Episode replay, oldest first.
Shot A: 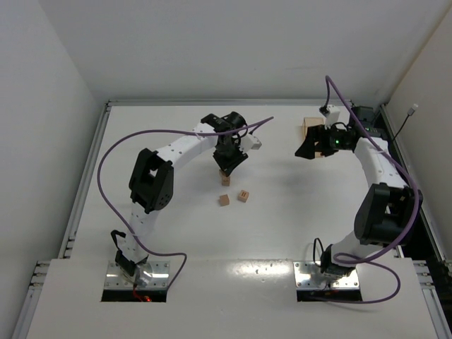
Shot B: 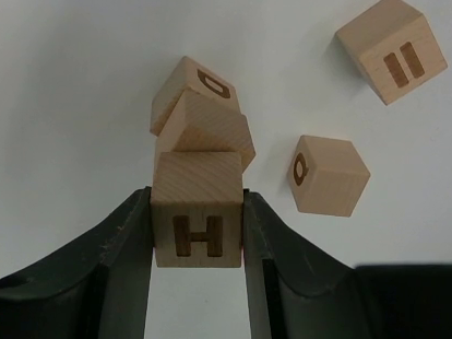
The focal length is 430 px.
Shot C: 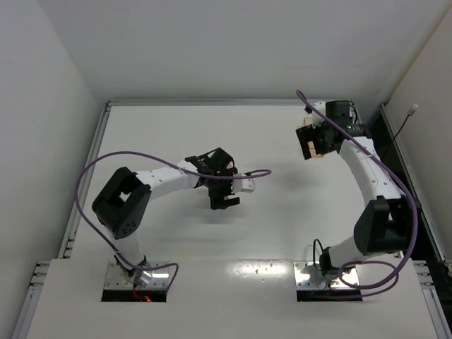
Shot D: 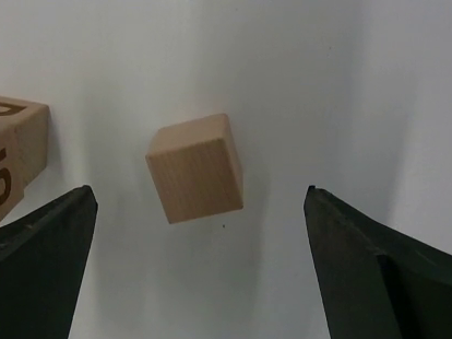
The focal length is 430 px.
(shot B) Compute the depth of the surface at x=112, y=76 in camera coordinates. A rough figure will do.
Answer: 198 mm
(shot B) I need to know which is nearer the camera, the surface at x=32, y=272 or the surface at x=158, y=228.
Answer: The surface at x=32, y=272
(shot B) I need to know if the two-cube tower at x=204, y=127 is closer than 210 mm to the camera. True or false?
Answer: True
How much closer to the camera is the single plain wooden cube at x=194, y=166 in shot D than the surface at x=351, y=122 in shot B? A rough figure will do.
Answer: 74 mm
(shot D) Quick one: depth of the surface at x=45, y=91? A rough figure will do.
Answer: 172 mm
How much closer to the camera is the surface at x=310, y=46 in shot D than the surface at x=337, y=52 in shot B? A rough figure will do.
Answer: 40 mm
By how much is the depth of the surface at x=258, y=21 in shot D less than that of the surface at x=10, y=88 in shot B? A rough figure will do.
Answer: 39 mm
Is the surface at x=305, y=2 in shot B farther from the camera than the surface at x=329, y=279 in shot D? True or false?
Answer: True
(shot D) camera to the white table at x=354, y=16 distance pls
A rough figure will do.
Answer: 156 mm
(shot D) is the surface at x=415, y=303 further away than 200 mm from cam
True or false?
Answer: False
